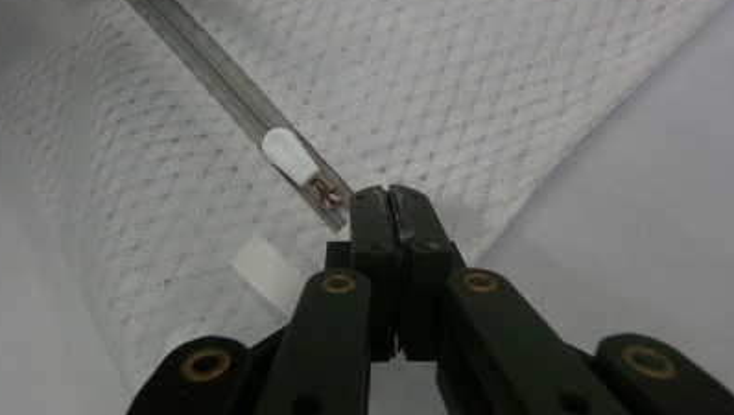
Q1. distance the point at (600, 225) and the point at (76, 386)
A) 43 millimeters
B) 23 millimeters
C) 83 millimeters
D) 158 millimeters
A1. D

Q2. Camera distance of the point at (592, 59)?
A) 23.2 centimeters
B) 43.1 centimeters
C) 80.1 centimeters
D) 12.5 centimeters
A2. D

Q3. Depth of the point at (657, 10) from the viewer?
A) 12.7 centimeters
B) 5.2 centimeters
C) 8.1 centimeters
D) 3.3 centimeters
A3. A

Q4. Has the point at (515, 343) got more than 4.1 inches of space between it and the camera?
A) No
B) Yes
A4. A

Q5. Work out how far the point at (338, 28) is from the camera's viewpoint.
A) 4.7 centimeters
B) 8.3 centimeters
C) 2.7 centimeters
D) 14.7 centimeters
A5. D

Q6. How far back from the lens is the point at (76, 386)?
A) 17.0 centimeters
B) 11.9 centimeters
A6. B

